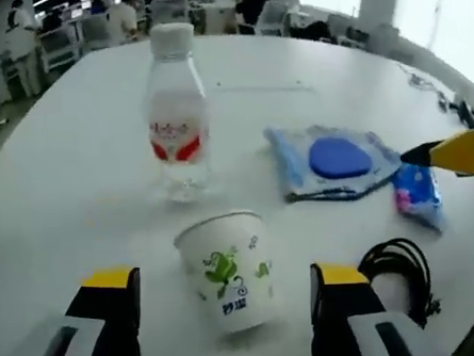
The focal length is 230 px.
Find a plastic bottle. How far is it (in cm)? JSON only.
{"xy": [176, 95], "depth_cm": 16.0}
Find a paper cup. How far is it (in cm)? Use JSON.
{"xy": [223, 249], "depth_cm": 14.5}
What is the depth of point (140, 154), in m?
0.30
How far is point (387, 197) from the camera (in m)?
0.25
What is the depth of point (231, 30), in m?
2.58
